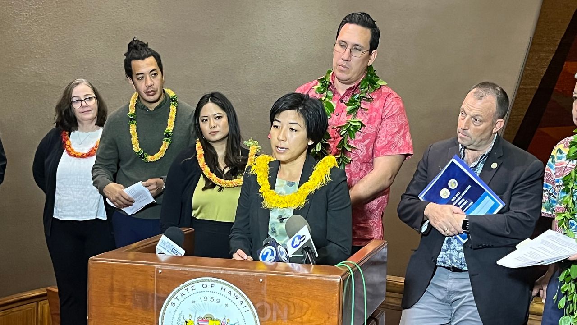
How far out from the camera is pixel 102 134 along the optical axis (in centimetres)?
358

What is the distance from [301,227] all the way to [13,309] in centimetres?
331

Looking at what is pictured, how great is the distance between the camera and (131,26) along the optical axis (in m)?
5.06

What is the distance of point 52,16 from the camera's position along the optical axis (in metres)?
4.79

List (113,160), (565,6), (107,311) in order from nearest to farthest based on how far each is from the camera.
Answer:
(107,311) → (113,160) → (565,6)

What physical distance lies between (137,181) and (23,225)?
1.74m

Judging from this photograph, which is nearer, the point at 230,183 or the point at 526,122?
the point at 230,183

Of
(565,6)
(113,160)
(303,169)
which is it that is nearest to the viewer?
(303,169)

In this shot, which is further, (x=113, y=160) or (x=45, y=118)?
(x=45, y=118)

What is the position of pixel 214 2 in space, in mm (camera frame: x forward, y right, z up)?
(5137, -592, 1281)

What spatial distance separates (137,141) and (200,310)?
193 cm

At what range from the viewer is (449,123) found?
4.84 m

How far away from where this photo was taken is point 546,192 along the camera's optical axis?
2701mm

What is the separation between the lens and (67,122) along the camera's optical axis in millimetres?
3861

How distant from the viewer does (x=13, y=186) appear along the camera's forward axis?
4.68 m

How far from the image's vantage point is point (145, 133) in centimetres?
349

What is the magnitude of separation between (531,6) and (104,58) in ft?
10.5

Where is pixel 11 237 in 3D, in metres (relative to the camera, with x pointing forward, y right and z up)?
(4.65, -2.00, -0.54)

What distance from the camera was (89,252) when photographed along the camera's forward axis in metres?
3.74

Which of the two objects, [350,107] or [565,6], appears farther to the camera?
[565,6]

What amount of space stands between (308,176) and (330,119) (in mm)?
698

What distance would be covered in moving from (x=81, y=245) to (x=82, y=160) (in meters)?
0.50

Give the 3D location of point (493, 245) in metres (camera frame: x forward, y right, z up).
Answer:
(2.57, 0.82, -0.33)
